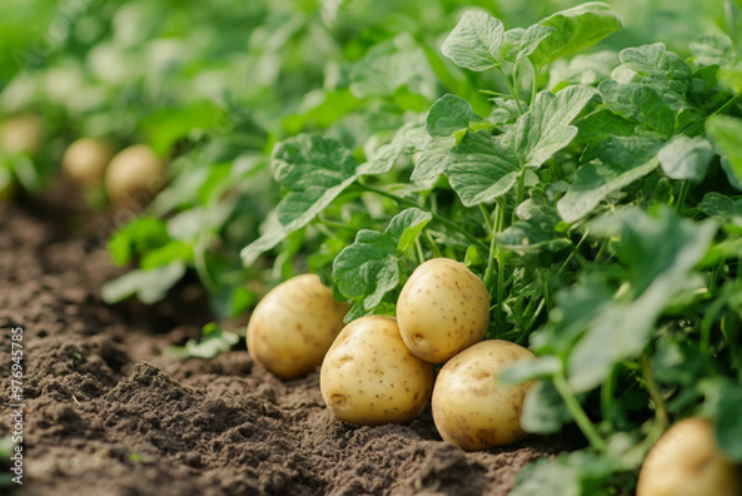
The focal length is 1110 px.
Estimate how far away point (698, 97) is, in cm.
68.0
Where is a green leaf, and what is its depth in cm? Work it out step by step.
Location: (646, 290)
Edges: (580, 391), (677, 217)
Apparent size = √((677 - 580)² + (391 - 217)²) = 199 px
Physical size ≈ 9.9 cm
Depth = focal length · physical size / apparent size = 1110 · 9.9 / 199 = 55.2 cm
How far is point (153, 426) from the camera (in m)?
0.687
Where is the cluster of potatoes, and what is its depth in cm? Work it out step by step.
Location: (398, 354)
Edges: (253, 318), (529, 386)
Apparent size = √((529 - 253)² + (386 - 318)²) = 284 px
Physical size ≈ 17.9 cm
Depth = focal length · physical size / apparent size = 1110 · 17.9 / 284 = 70.0 cm
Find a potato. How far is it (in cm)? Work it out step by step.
Location: (374, 374)
Edges: (336, 339), (419, 415)
Apparent size = √((419 - 336)² + (415 - 339)²) = 113 px
Physical size ≈ 7.1 cm
Depth = focal length · physical size / apparent size = 1110 · 7.1 / 113 = 69.7 cm
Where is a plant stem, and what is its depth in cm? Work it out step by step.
Location: (435, 216)
Edges: (356, 183), (487, 247)
Apparent size = √((487 - 356)² + (247 - 183)²) = 146 px
Physical size ≈ 9.7 cm
Depth = focal length · physical size / apparent size = 1110 · 9.7 / 146 = 73.7 cm
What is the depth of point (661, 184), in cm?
68.0
